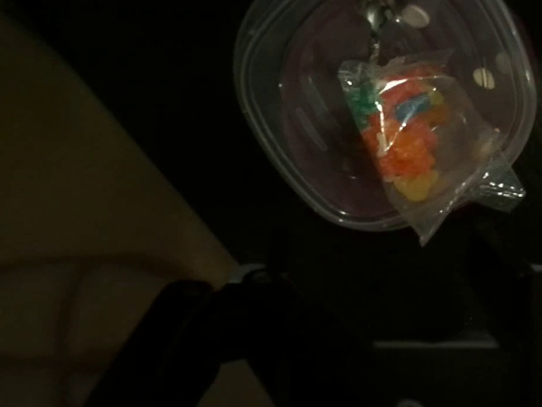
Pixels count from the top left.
camera proximity the surface at (368, 191) vs the surface at (304, 252): The surface at (368, 191).
further back: the surface at (538, 201) or the surface at (402, 355): The surface at (538, 201).
estimated 3D distance, the surface at (482, 205) to the surface at (538, 201): 43mm.
depth of the surface at (401, 57): 279mm.
est. distance the surface at (304, 252) to the surface at (490, 125): 200mm.
